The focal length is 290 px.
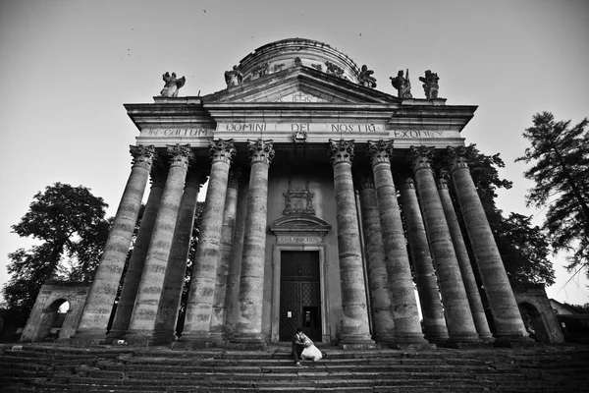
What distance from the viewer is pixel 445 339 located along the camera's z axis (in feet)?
42.5

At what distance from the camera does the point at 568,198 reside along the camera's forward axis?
18.0 meters

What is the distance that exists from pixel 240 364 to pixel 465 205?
501 inches

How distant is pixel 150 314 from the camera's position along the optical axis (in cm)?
1251

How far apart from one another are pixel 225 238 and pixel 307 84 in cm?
990

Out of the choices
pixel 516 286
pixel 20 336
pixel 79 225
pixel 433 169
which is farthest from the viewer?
pixel 79 225

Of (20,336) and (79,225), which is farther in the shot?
(79,225)

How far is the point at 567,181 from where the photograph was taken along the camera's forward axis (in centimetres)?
1797

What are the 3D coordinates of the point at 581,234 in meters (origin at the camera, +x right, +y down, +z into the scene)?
(17.63, 2.32, 17.69)

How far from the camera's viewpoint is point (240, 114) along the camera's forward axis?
619 inches

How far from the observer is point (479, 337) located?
12984 mm

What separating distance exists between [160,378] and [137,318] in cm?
553

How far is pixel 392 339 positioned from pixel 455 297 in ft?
11.2

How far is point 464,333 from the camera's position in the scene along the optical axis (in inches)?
478

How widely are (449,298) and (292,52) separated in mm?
21032

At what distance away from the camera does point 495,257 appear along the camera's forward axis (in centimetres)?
1309

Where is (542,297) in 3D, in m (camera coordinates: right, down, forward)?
(18.23, 7.40, 21.19)

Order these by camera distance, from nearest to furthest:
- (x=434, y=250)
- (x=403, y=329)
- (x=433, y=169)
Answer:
(x=403, y=329) < (x=434, y=250) < (x=433, y=169)

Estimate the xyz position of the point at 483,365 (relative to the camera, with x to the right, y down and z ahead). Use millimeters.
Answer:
(5739, 5143, 8750)

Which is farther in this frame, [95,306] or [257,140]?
[257,140]

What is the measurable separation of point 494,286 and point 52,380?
52.9 ft

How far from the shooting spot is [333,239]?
16.5m

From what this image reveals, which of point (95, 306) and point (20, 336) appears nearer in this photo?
point (95, 306)
